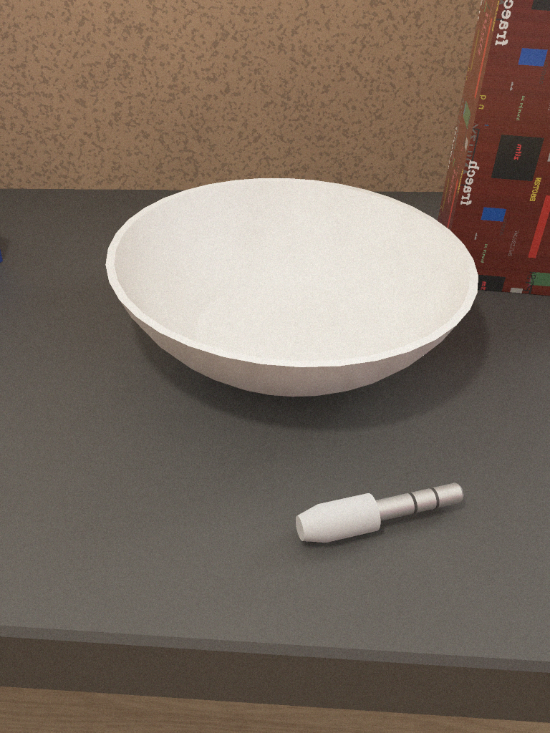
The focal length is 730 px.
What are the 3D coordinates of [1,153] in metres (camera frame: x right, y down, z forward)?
(-0.144, -0.112, 0.386)

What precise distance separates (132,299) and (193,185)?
16.1 cm

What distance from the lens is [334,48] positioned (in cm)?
36.7

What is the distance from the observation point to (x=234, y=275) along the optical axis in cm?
32.2

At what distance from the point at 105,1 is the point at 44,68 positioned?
0.04 m

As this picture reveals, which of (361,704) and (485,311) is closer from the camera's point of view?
(361,704)

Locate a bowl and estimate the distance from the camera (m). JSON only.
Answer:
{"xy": [291, 283], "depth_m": 0.326}

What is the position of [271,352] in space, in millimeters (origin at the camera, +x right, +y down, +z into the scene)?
(-1, -5, 286)

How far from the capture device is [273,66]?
370 mm

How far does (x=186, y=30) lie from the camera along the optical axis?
0.36 metres

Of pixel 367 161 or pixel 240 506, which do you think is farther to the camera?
pixel 367 161

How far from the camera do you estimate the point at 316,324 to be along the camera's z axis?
0.991 feet

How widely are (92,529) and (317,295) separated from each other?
148mm

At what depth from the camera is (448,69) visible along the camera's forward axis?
0.38 m

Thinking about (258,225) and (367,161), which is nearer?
(258,225)

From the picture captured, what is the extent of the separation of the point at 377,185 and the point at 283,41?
0.311ft

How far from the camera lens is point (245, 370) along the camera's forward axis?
227 mm

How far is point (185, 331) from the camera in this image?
28.8 cm
